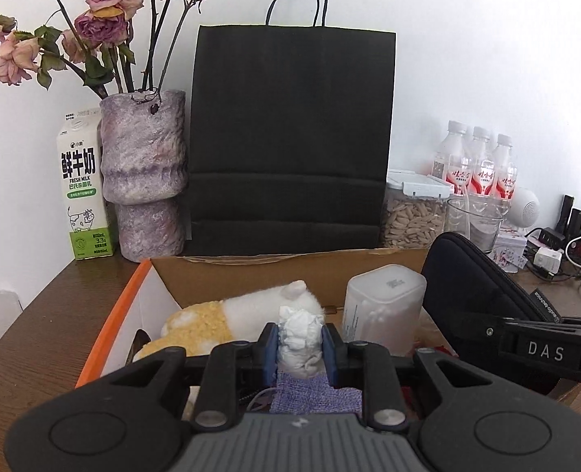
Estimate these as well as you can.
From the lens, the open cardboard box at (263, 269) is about 12 inches away.
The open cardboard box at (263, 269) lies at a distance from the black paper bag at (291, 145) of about 7 inches.
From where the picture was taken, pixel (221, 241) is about 16 inches away.
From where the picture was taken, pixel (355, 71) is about 13 inches away.
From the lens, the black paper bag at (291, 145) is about 14 inches away.
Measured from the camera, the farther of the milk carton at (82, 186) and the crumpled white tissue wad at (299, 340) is the milk carton.
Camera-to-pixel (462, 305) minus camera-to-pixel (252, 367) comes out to 4 inches.
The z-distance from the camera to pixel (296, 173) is 15 inches.
